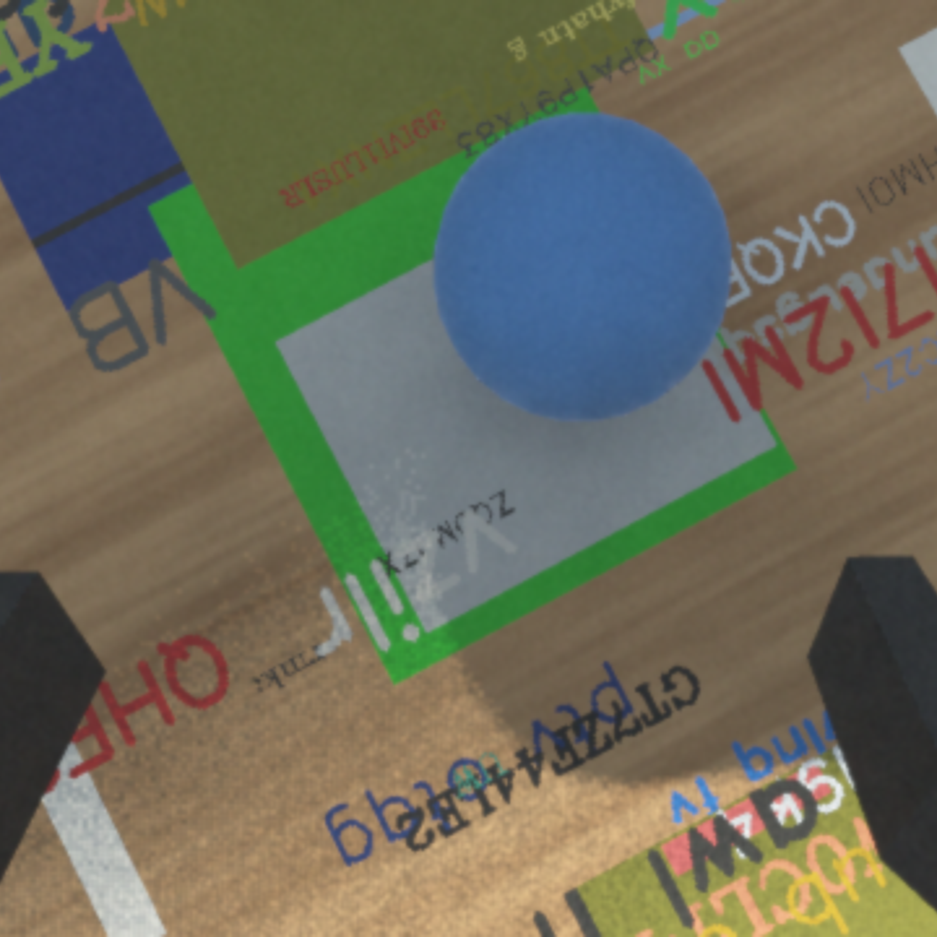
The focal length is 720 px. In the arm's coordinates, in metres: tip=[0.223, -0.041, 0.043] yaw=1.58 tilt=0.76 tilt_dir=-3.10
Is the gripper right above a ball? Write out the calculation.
Ball: at (581, 266)
Spot straight below the gripper: (471, 597)
Gap right in the picture ~ 0.016 m
Gap up in the picture ~ 0.041 m
Picture right, in the arm's axes = (cos(yaw), sin(yaw)) = (cos(1.58), sin(1.58)) = (-0.009, 1.000)
Picture up, in the arm's axes = (-sin(yaw), cos(yaw)) = (-1.000, -0.009)
Move = gap right * picture right + gap up * picture up = 0.016 * (-0.009, 1.000) + 0.041 * (-1.000, -0.009) = (-0.041, 0.016) m
New position = tip + move = (0.223, -0.041) + (-0.041, 0.016) = (0.182, -0.025) m
Length of the move = sqrt((-0.041)**2 + 0.016**2) = 0.044 m
Lined up (within 0.02 m)? 0.044 >= 0.02, so no
